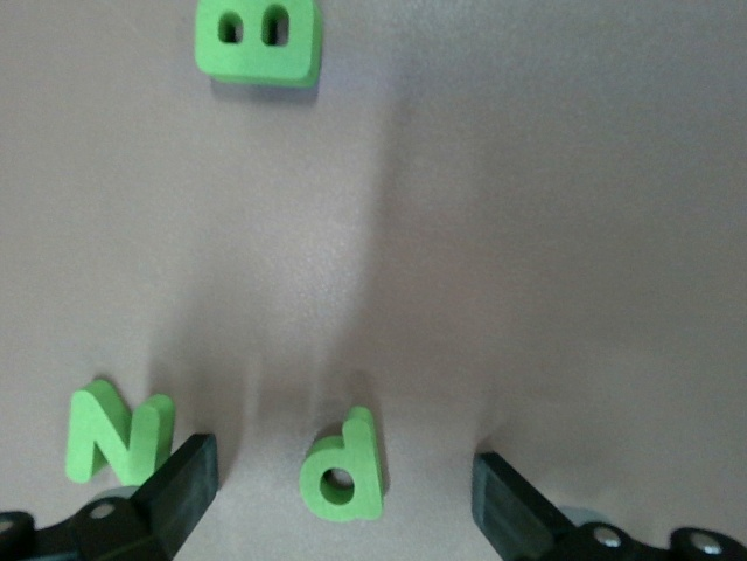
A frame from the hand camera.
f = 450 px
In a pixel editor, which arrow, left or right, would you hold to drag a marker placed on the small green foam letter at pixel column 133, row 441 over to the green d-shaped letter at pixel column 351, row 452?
right
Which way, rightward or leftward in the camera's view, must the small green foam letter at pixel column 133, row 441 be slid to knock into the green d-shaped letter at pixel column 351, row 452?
rightward
